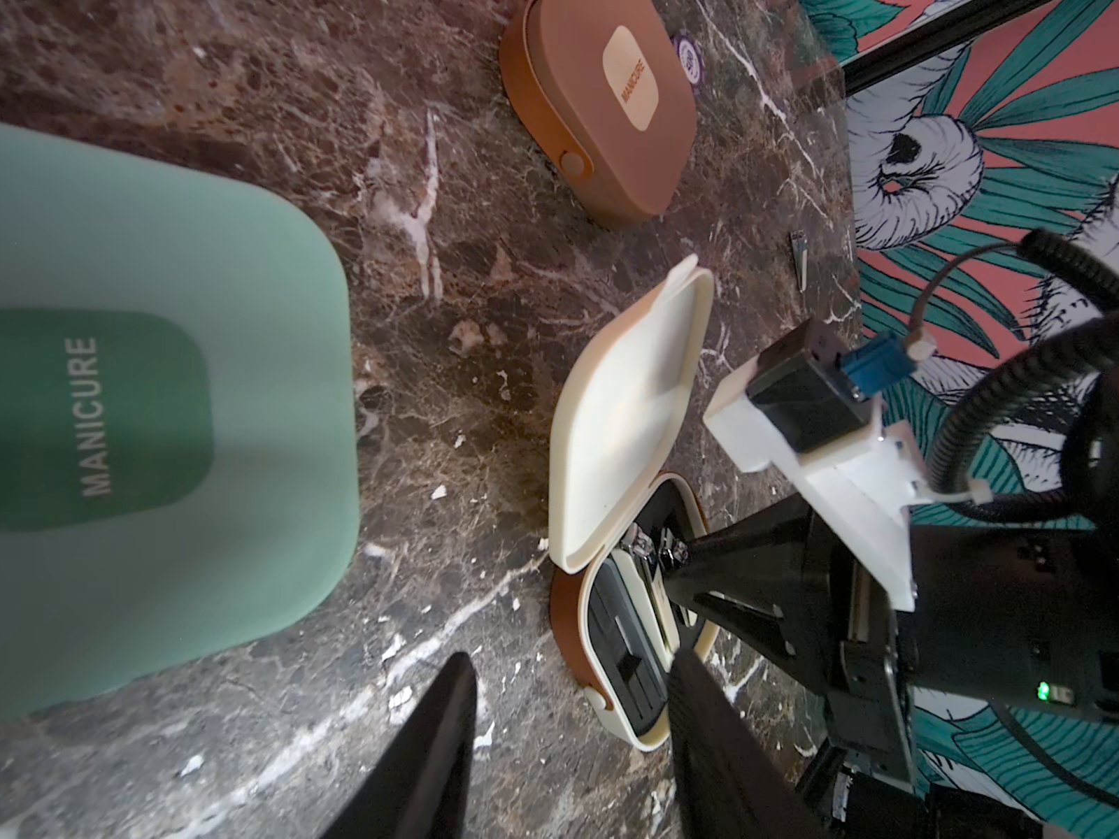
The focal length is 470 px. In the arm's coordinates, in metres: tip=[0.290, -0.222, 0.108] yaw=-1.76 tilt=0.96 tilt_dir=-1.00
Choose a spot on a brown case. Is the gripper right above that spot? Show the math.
Brown case: at (592, 71)
Going straight down, the gripper lands at: (372, 594)
Error right in the picture ≈ 0.076 m
Error up in the picture ≈ 0.207 m
Picture right, in the arm's axes = (cos(yaw), sin(yaw)) = (cos(-1.76), sin(-1.76)) = (-0.188, -0.982)
Picture up, in the arm's axes = (-sin(yaw), cos(yaw)) = (0.982, -0.188)
Move = error right × picture right + error up × picture up = 0.076 × (-0.188, -0.982) + 0.207 × (0.982, -0.188) = (0.189, -0.114) m
Target = tip + move = (0.290, -0.222) + (0.189, -0.114) = (0.479, -0.336) m
Length of the move = √(0.189² + (-0.114)²) = 0.221 m
Lined up (within 0.02 m)? 0.221 ≥ 0.02, so no
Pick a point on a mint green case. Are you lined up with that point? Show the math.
Mint green case: at (135, 429)
Going straight down, the gripper lands at: (372, 594)
Error right in the picture ≈ -0.065 m
Error up in the picture ≈ 0.047 m
Picture right, in the arm's axes = (cos(yaw), sin(yaw)) = (cos(-1.76), sin(-1.76)) = (-0.188, -0.982)
Picture up, in the arm's axes = (-sin(yaw), cos(yaw)) = (0.982, -0.188)
Move = error right × picture right + error up × picture up = -0.065 × (-0.188, -0.982) + 0.047 × (0.982, -0.188) = (0.058, 0.055) m
Target = tip + move = (0.290, -0.222) + (0.058, 0.055) = (0.348, -0.167) m
Length of the move = √(0.058² + 0.055²) = 0.080 m
Lined up (within 0.02 m)? 0.080 ≥ 0.02, so no
